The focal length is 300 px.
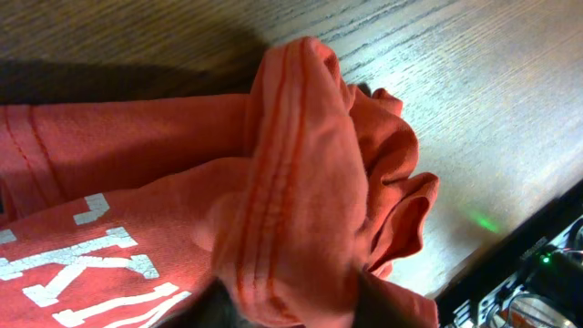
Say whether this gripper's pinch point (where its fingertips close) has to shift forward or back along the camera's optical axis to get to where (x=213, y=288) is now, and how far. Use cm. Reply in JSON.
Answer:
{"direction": "back", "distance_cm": 2.5}

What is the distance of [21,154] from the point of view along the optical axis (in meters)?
0.098

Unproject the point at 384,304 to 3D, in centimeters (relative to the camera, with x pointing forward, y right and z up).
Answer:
(6.2, 1.9, -2.9)

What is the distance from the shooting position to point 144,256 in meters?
0.105

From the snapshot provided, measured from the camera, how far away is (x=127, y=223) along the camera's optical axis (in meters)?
0.100

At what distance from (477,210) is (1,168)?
0.352 m

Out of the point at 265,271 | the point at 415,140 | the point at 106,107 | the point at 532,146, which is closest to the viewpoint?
the point at 265,271

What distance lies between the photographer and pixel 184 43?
12.0 cm

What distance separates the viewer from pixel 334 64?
12.0cm

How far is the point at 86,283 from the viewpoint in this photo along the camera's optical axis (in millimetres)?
101

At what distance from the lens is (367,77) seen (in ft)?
0.550

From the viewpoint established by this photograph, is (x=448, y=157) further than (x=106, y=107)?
Yes

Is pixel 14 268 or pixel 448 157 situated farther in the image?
pixel 448 157

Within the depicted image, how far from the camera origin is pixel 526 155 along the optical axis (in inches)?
11.53

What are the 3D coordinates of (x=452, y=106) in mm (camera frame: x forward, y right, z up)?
(211, 115, 42)

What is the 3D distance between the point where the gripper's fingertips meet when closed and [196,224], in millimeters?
37

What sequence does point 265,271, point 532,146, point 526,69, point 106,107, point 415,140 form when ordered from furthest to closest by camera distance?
point 532,146, point 526,69, point 415,140, point 106,107, point 265,271

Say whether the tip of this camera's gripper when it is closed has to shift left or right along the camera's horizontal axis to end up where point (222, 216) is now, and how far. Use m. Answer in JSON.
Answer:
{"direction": "left", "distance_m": 0.022}

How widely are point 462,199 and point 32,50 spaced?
1.018ft

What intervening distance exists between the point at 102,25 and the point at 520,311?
513 mm

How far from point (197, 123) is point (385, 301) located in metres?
0.092

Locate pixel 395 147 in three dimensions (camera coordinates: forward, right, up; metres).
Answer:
(0.137, 0.048, 0.008)

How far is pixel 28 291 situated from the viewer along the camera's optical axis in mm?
95

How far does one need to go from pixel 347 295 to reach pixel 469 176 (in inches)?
9.15

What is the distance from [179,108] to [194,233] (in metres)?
0.048

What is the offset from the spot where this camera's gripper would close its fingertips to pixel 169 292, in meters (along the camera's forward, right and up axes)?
(0.019, -0.047, -0.016)

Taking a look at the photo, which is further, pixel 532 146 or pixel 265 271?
pixel 532 146
